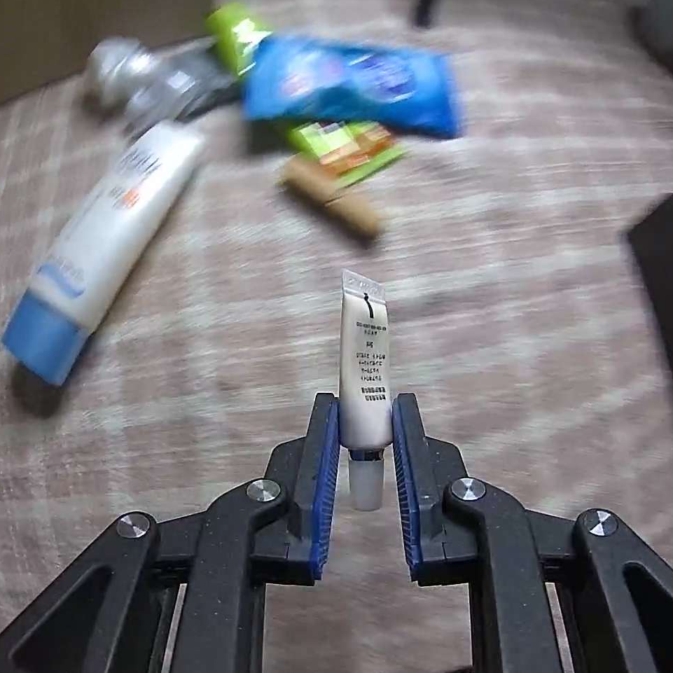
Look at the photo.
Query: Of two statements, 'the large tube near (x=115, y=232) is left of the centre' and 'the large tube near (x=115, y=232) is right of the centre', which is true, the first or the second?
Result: The first.
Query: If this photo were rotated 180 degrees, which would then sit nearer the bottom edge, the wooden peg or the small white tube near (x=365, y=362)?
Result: The wooden peg.
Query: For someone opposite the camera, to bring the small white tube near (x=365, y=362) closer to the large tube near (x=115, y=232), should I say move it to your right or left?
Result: Right.
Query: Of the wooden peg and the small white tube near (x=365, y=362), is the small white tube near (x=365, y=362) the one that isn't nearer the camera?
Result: No.
